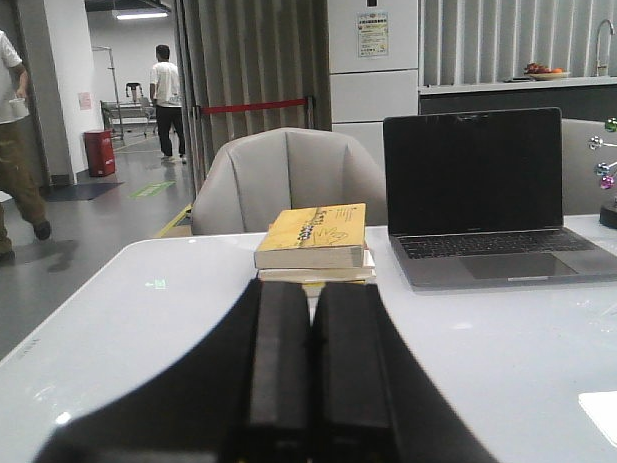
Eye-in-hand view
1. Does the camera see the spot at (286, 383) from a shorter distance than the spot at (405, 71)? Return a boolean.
true
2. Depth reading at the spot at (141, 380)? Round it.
50 cm
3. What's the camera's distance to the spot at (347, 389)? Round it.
8 cm
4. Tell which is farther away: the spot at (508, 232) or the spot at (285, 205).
the spot at (285, 205)
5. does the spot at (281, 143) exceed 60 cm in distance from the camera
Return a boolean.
true
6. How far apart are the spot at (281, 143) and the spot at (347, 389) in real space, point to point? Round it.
117 cm
